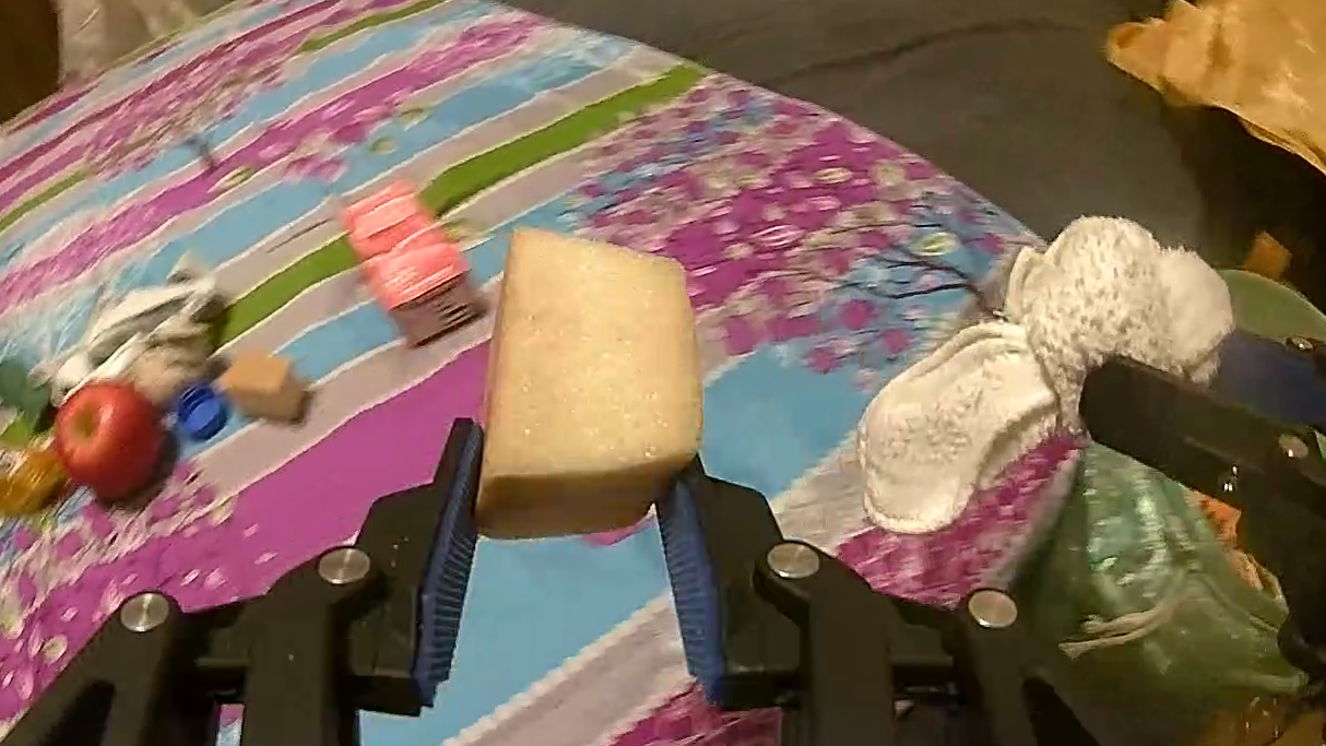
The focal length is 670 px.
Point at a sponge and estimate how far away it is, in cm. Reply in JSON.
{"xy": [592, 391], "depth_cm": 10.0}
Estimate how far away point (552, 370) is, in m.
0.102
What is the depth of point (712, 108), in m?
0.579
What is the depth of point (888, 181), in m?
0.470
